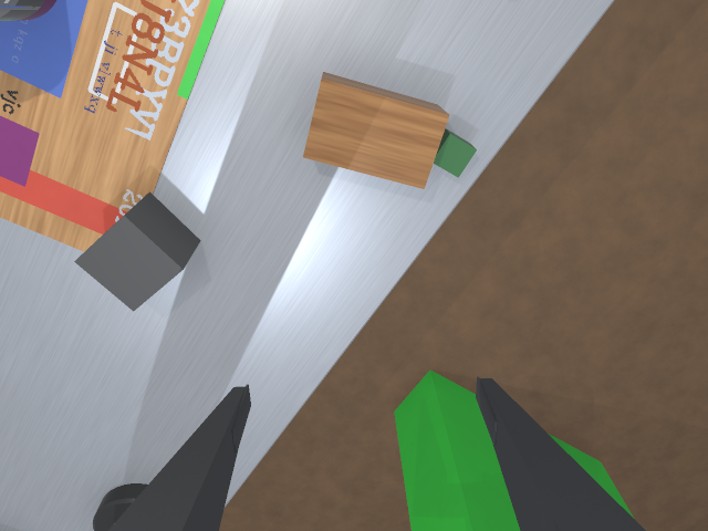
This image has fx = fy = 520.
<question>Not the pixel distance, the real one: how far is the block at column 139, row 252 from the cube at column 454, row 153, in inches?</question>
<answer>About 9.4 inches.</answer>
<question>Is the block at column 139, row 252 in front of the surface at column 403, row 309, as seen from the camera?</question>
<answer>Yes.</answer>
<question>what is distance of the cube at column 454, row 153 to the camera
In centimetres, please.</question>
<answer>38.1 centimetres or so.</answer>
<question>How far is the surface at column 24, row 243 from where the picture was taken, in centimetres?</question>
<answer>About 42.7 centimetres from the camera.</answer>
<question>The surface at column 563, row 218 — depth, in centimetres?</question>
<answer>The depth is 109.8 centimetres.</answer>
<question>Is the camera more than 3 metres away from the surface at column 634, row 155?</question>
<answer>No.</answer>
